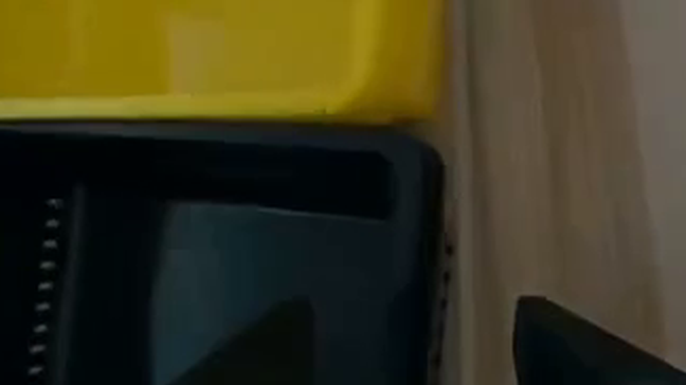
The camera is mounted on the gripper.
[request] Tell me if the point at <130, 248> is nearer to the camera than 9 centimeters. Return JSON.
[reply] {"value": false}
[request] Please compute the straight-line distance between the point at <644, 335> and the point at <164, 356>. In cm, please. Return JSON.
[reply] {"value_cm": 15.0}
[request] In this picture, how far from the camera is the point at <644, 335>, in cm? Return JSON.
[reply] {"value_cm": 20.3}
[request] 40 centimeters: is the point at <164, 356> farther than that from the camera? Return JSON.
[reply] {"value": false}
[request] Depth estimate for the point at <572, 43>, please. In cm, please. Return JSON.
[reply] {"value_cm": 22.3}
